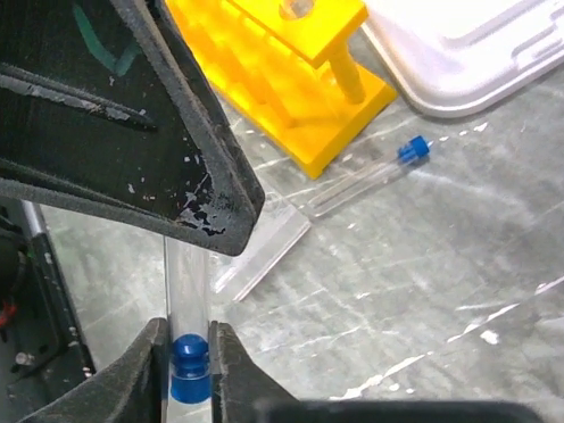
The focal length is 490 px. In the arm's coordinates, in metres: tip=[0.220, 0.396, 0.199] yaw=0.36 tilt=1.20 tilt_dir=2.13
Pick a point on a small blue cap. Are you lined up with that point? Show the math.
Small blue cap: at (191, 349)
Where the gripper would land if lowered vertically: (193, 332)
Offset right in the image ≈ 0.004 m
Offset up in the image ≈ -0.006 m
Image right, in the arm's axes = (cos(yaw), sin(yaw)) = (cos(0.36), sin(0.36)) = (0.936, 0.352)
Image up, in the arm's axes = (-sin(yaw), cos(yaw)) = (-0.352, 0.936)
Move = offset right × image right + offset up × image up = 0.004 × (0.936, 0.352) + (-0.006) × (-0.352, 0.936) = (0.006, -0.004) m
New position = tip + move = (0.220, 0.396) + (0.006, -0.004) = (0.226, 0.392) m
Distance to move = √(0.006² + (-0.004)²) = 0.007 m
Lined up (within 0.02 m)? 0.007 < 0.02, so yes
